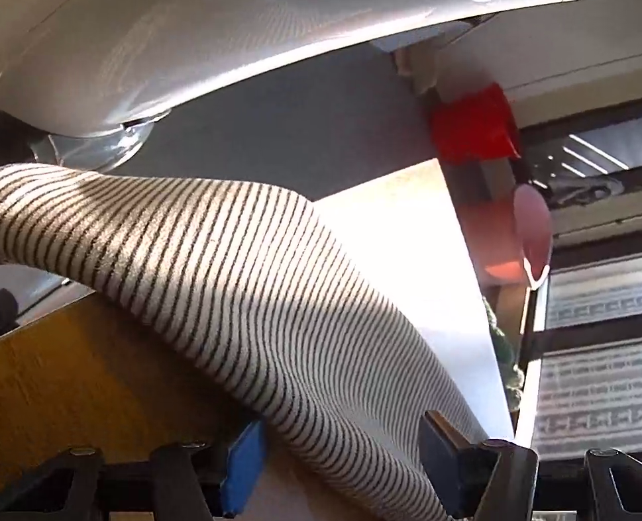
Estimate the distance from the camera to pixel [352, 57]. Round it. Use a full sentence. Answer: From the viewpoint of this photo, pixel [352, 57] is 1.5 m away.
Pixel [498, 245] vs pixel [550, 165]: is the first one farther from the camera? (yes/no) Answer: No
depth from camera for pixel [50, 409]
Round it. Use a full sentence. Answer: The camera's distance to pixel [50, 409] comes out to 0.1 m.
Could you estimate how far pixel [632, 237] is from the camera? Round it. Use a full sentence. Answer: In camera coordinates, pixel [632, 237] has a depth of 2.1 m.
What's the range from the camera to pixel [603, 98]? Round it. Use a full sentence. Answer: From the lens, pixel [603, 98] is about 1.9 m away.
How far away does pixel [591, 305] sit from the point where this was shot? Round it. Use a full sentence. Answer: Along the camera's viewing axis, pixel [591, 305] is 1.9 m out.
